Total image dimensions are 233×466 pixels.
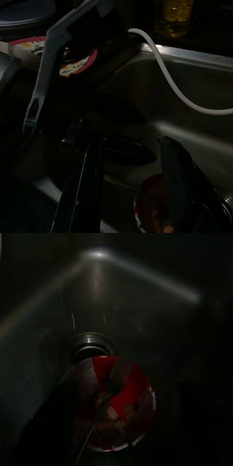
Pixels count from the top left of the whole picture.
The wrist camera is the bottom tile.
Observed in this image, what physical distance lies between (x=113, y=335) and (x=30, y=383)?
0.161 meters

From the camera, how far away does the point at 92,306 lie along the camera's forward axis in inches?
16.74

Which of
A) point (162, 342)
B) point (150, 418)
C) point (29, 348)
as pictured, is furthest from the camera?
point (162, 342)

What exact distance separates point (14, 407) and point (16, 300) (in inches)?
6.76

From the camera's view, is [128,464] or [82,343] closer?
[128,464]

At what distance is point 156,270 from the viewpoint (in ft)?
1.494

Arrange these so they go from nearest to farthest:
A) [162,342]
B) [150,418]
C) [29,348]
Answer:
1. [150,418]
2. [29,348]
3. [162,342]

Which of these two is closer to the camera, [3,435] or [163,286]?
[3,435]

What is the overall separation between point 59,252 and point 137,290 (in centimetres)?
16.2

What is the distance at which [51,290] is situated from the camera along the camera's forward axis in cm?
40.6

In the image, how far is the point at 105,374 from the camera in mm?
316

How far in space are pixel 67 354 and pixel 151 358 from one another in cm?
14.3

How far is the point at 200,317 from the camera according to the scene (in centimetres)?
43.8

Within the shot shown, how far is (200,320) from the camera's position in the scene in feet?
1.430

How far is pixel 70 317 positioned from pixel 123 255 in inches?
6.75

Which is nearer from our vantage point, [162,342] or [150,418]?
[150,418]

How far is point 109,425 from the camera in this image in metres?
0.275

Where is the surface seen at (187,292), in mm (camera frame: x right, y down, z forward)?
(141, -112, 455)

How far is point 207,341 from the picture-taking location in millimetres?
409

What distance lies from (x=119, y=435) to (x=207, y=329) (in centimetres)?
26.4

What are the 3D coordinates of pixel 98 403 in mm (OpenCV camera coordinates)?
(-23, 68, 284)

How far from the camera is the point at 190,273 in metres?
0.436

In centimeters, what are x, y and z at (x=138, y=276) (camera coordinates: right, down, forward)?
(4.5, -14.7, 46.2)
